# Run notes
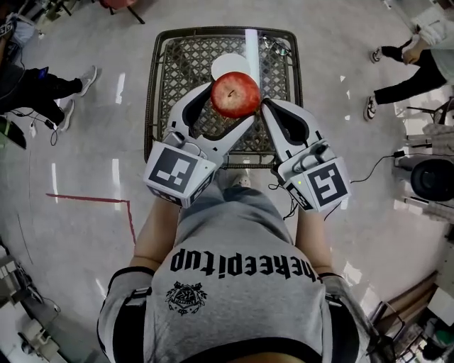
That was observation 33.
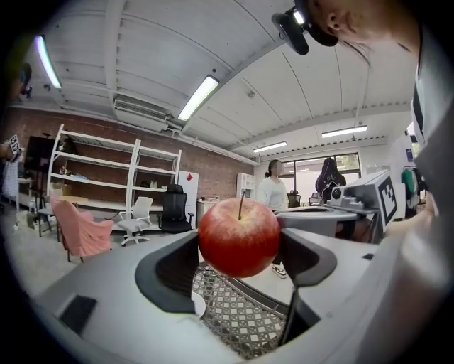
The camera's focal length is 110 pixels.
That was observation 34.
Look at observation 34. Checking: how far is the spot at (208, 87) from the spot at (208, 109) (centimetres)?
87

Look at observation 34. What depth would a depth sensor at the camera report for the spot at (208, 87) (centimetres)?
115

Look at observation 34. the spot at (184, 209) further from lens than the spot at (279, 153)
No

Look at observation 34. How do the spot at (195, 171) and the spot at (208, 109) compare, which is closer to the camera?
spot at (208, 109)

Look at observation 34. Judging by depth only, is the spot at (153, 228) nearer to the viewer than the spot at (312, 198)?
Yes

